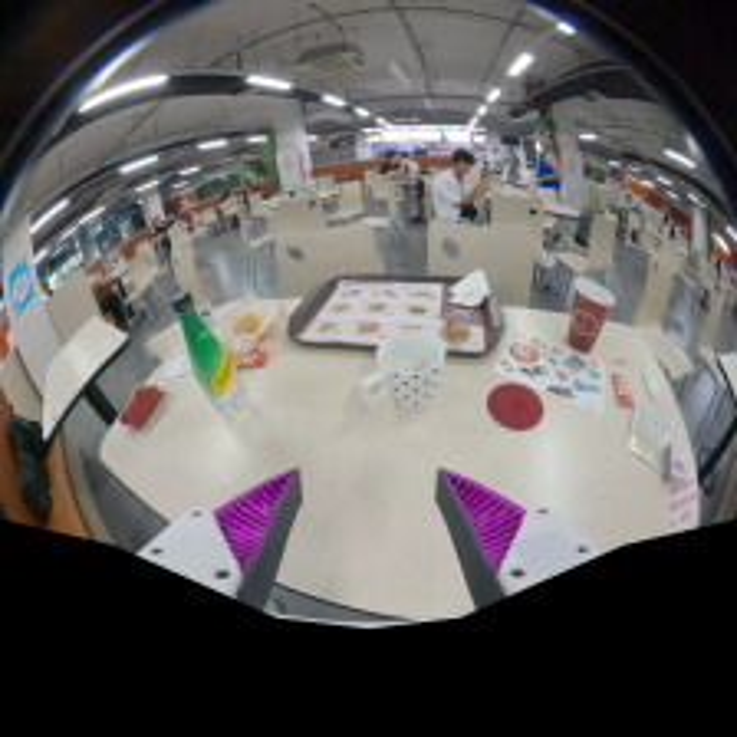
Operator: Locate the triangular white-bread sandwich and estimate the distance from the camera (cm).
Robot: Triangular white-bread sandwich not found.
Operator: Locate a green bottle and estimate the distance from the camera (cm).
Robot: <208, 353>, 32 centimeters
Operator: Check whether the distance from the camera to the dark red round coaster exceeds 20 centimeters.
Robot: Yep.
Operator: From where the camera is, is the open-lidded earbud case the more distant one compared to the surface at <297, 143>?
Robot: Not visible.
